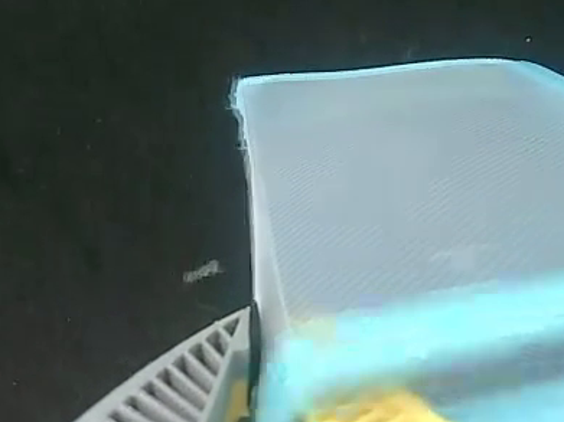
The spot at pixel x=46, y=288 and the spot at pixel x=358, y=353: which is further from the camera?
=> The spot at pixel x=46, y=288
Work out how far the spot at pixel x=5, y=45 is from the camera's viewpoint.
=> 12.1 in
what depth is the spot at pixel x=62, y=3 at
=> 12.0 in
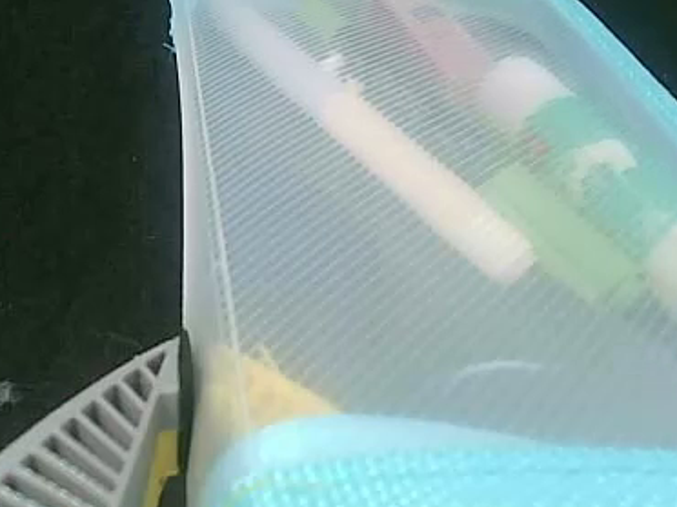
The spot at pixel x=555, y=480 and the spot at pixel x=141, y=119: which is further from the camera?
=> The spot at pixel x=141, y=119
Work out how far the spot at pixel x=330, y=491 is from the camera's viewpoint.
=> 3.3 in
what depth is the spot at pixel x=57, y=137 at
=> 9.8 in
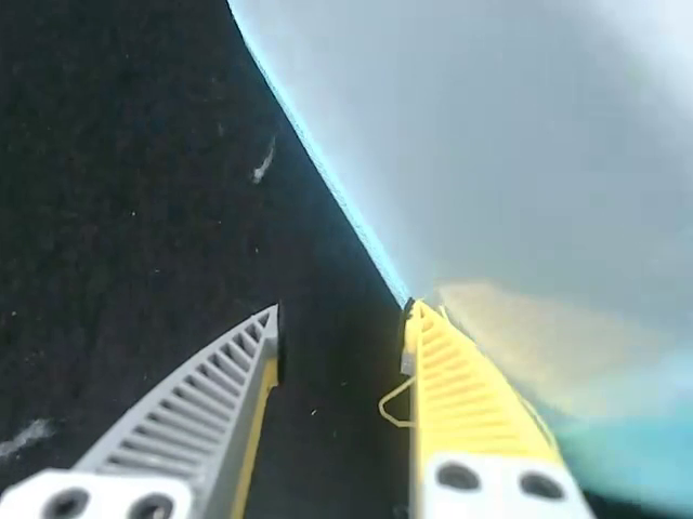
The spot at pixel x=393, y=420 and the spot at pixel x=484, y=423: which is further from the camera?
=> The spot at pixel x=393, y=420
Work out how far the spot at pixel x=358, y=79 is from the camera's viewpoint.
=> 7.2 in
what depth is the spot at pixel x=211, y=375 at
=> 4.0 in
